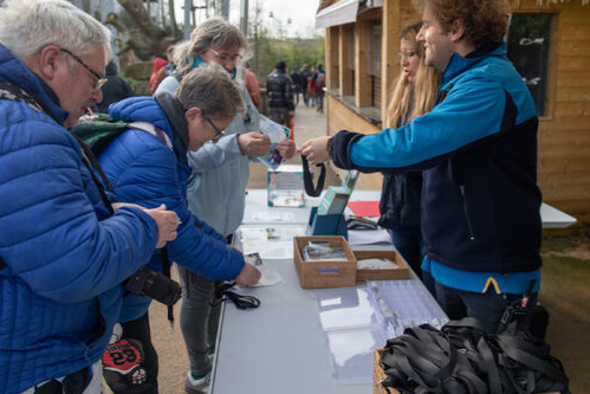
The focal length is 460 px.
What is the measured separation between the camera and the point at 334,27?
10088 mm

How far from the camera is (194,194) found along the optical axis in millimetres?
2346

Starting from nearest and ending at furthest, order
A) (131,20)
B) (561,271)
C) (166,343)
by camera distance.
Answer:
(166,343) → (561,271) → (131,20)

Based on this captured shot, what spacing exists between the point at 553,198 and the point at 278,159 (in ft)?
13.4

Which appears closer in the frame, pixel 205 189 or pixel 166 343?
pixel 205 189

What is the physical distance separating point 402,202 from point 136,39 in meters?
13.6

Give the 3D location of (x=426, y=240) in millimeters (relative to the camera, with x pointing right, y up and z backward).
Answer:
(482, -161, -1726)

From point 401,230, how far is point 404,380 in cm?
160

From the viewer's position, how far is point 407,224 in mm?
2367

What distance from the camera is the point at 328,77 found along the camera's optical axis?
10.7 meters

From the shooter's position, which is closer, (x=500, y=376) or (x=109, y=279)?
(x=500, y=376)

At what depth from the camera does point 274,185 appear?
3409 mm

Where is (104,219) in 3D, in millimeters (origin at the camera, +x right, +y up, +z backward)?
(-501, -59, -1210)

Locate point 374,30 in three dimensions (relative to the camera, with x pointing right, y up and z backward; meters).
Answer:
(1.18, 2.50, -6.98)

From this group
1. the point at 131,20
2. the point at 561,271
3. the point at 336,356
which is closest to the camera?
the point at 336,356

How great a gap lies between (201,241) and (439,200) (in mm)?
857

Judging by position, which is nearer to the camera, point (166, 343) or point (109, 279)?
point (109, 279)

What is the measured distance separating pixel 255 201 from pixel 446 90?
1.93 m

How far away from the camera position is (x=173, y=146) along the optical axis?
1706 millimetres

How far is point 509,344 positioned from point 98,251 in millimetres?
880

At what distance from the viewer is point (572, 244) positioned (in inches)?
202

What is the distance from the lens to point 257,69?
18.1 m

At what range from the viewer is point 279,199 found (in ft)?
10.8
